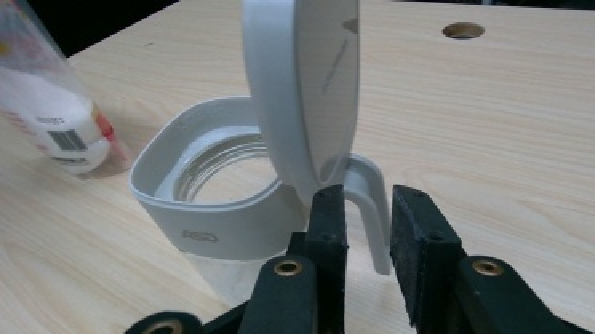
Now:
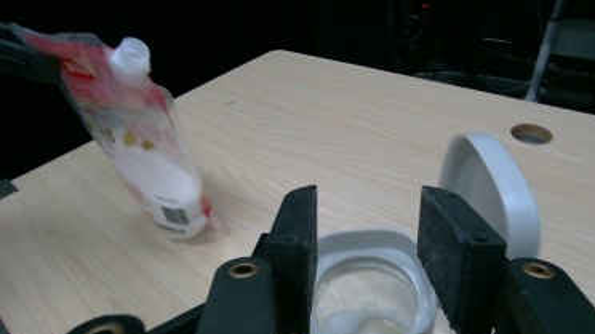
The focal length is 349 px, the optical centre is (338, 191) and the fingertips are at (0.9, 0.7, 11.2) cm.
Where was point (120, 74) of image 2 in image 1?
out of view
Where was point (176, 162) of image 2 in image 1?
[55, 79]
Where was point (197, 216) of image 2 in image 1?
[96, 140]
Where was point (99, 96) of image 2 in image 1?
out of view
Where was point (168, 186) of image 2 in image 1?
[51, 106]
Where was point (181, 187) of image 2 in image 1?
[67, 107]
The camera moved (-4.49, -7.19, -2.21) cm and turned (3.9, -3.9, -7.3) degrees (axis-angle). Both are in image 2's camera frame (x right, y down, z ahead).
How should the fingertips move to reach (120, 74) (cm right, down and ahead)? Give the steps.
Match in image 1: out of view, so can't triangulate
Estimated depth ≈ 23.2 cm
Right of the camera ≈ -14.6 cm
Down from the camera ≈ -7.9 cm
Offset = (right, down, depth) - fingertips = (-14.6, -7.9, 23.2) - (0.9, 0.7, 11.2) = (-15.5, -8.6, 12.0) cm
Would the fingertips close on that exact spot? no
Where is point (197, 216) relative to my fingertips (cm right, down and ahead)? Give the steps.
Match in image 1: (96, 140)
Lens distortion: small
Without the rotation = (96, 140) rotated by (-3.9, 3.9, 7.3) degrees = (138, 138)
Parallax in y = 138 - 216 = -78 px
Pixels from centre = 138 - 191 = -53 px
Depth = (focal length × move down - pixels from centre × move ahead) / parallax = (349 × (-7.19) - (-53) × (-2.21)) / (-78) = (-2509.31 - 117.13) / (-78) = -2626.44 / (-78) = 33.7 cm
Right of the camera = (x - centre x) × depth / focal length = (197 - 338) × 33.7 / 349 = -13.6 cm
Down from the camera = (y - centre y) × depth / focal length = (216 - 191) × 33.7 / 349 = 2.4 cm
Offset = (right, down, depth) - fingertips = (-13.6, 2.4, 33.7) - (0.9, 0.7, 11.2) = (-14.5, 1.7, 22.5) cm
Would the fingertips close on that exact spot? no
